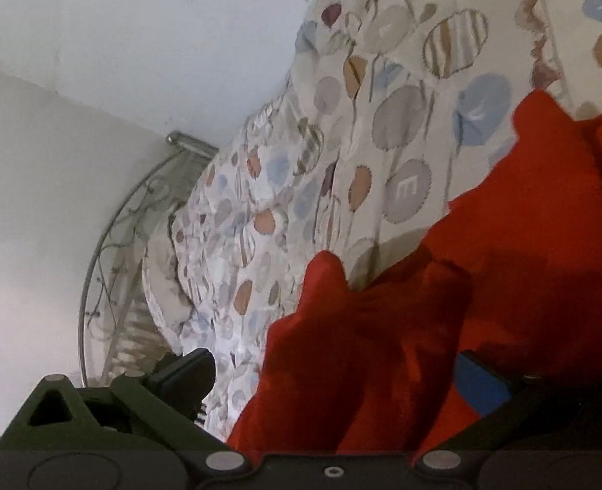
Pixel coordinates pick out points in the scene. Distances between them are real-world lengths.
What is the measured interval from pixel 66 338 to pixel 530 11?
6.068 feet

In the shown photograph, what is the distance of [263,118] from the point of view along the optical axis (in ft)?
2.266

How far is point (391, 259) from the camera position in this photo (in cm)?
28.6

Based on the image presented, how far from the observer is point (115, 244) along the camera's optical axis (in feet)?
5.440

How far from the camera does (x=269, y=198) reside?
637mm

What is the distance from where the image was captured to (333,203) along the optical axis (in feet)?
1.370

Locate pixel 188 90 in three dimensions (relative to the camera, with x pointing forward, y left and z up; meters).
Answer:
(1.696, 0.576, 0.778)

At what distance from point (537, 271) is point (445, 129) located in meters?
0.201

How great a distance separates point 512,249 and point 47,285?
1.863 m

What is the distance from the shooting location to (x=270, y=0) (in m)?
1.211

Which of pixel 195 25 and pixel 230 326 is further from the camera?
pixel 195 25

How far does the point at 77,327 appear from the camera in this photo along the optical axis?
57.32 inches

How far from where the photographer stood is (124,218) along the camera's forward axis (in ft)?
5.656

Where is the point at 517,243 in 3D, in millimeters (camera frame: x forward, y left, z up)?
(120, -79, 2)

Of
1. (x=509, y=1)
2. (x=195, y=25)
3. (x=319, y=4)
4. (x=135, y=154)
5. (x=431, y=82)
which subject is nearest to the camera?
(x=509, y=1)

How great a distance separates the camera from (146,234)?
174.7 centimetres

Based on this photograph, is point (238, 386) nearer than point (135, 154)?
Yes

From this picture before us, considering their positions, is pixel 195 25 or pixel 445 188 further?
pixel 195 25

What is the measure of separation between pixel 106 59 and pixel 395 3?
5.793 ft

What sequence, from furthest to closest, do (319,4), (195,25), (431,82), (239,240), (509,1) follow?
(195,25)
(239,240)
(319,4)
(431,82)
(509,1)

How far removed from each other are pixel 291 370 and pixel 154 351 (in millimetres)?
1649

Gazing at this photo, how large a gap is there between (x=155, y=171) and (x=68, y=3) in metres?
1.063

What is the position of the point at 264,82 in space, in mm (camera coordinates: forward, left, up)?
(1591, 177, 748)
